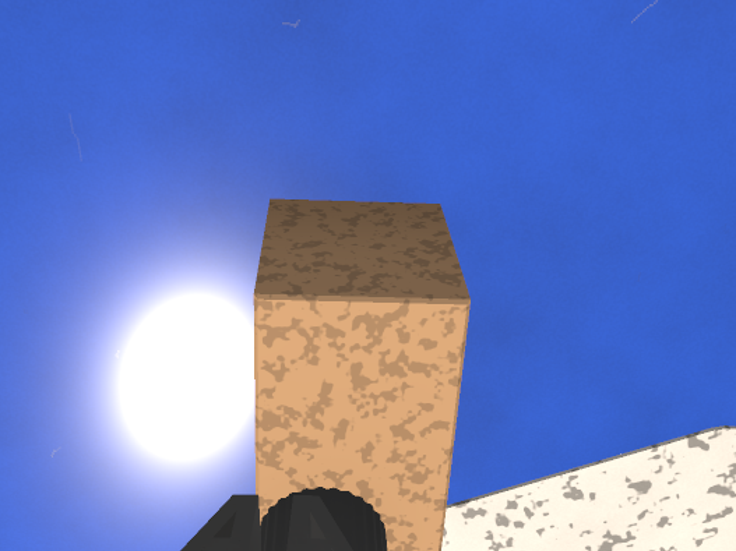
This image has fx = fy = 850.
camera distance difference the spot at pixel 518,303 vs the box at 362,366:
6cm
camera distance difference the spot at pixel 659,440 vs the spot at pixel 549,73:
5cm
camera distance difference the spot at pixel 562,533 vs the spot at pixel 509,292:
4cm
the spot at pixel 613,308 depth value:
23cm
